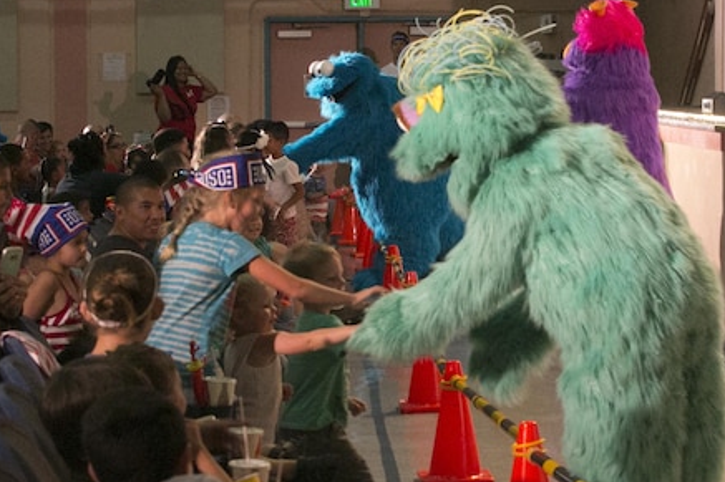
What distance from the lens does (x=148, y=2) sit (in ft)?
59.4

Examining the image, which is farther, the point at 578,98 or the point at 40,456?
the point at 578,98

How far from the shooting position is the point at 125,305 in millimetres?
4550

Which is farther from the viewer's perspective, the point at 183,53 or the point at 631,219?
the point at 183,53

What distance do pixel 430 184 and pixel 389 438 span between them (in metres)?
1.79

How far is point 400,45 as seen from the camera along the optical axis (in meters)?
16.8

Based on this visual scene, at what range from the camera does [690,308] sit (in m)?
4.75

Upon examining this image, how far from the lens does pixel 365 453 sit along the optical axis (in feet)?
23.5

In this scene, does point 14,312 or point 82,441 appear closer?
point 82,441

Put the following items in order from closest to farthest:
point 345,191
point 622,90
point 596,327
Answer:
1. point 596,327
2. point 622,90
3. point 345,191

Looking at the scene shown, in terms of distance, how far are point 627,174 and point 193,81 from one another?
508 inches

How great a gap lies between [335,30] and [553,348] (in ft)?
43.4

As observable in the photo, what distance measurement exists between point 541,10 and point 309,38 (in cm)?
246

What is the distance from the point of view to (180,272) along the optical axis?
5.45m

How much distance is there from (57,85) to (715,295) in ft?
46.1

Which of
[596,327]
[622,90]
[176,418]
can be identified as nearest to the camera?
[176,418]

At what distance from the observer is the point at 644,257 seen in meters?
4.71

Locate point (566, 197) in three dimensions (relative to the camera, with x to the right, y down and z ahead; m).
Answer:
(0.56, -0.12, 4.78)

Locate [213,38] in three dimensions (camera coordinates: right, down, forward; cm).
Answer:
(-157, -213, 1816)

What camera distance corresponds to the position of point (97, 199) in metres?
8.29

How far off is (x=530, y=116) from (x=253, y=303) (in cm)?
117

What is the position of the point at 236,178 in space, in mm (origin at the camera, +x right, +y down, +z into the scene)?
(-409, -205, 5613)

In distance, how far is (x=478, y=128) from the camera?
16.2 feet
